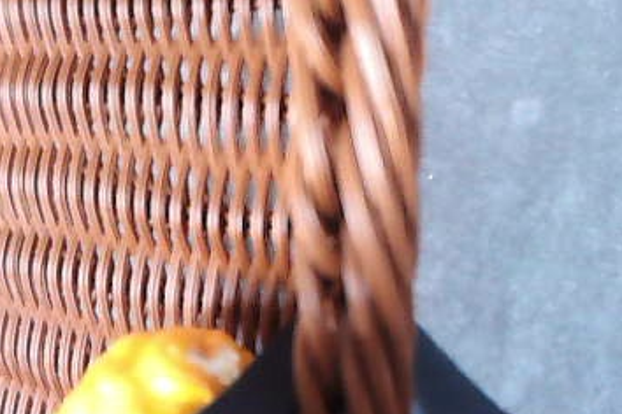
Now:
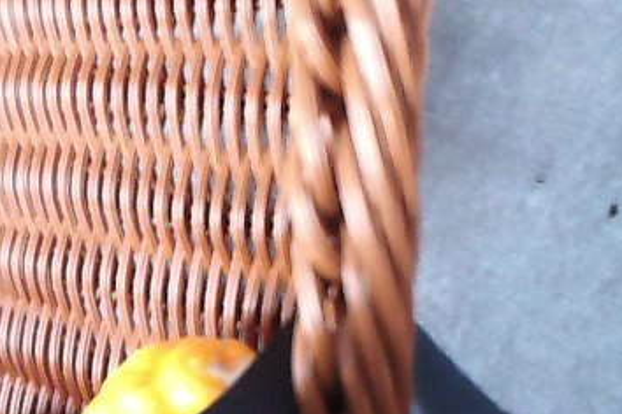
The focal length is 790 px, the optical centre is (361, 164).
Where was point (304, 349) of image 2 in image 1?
moved
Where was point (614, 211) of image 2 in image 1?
hidden
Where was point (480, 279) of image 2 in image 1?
hidden
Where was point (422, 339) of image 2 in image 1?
on the gripper
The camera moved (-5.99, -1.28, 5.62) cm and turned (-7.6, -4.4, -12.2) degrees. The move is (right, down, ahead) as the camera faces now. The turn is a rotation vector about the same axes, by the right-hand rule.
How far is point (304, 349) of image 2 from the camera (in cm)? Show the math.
Same point in image 1: it moved, so can't triangulate
Depth ≈ 9.1 cm
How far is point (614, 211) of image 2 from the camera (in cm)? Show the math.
Same point in image 1: hidden, so can't triangulate
Depth ≈ 23.8 cm
